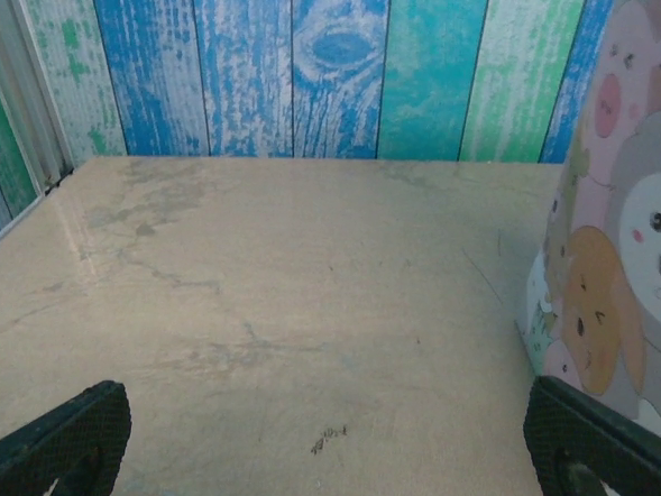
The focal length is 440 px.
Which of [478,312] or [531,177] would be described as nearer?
[478,312]

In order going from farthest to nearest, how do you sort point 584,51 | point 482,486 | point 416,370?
point 584,51 → point 416,370 → point 482,486

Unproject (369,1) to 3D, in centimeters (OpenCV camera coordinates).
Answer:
(3.8, -23.8, 42.2)

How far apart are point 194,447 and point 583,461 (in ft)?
0.583

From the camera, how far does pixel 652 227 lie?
0.400 feet

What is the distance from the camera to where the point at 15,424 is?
21.1 centimetres

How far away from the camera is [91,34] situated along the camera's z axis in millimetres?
429

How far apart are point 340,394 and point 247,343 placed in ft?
0.211

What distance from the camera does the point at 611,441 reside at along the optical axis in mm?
68

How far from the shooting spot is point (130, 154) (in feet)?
1.632

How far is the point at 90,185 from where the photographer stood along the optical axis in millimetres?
419

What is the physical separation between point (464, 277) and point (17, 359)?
287mm

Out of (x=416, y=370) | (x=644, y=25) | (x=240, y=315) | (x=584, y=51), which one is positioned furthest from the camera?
(x=584, y=51)

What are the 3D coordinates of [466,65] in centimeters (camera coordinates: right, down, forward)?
(14.1, -18.9, 45.5)

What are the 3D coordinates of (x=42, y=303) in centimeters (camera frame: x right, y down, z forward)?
(-18.9, 3.6, 28.2)

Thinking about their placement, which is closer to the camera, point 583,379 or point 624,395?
point 624,395

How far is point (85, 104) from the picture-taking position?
0.467m

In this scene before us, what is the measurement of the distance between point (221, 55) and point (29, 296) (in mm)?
292

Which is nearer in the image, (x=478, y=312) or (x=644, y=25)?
(x=644, y=25)

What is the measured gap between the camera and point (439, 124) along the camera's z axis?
0.487m

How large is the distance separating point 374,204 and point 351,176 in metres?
0.059

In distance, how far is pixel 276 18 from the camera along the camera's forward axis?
428 millimetres

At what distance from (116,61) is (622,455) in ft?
1.681
